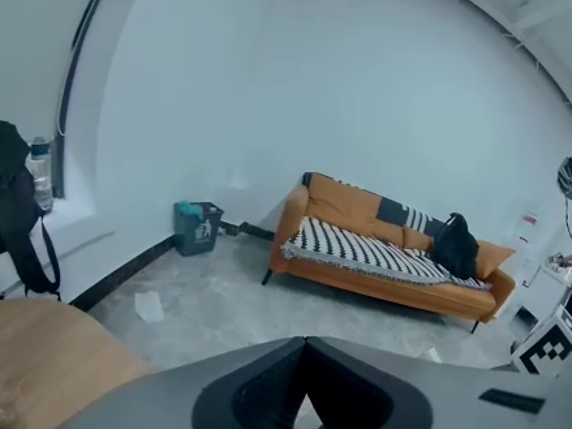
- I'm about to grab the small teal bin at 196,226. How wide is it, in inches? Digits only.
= 10.2
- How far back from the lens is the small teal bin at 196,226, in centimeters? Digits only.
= 101.9
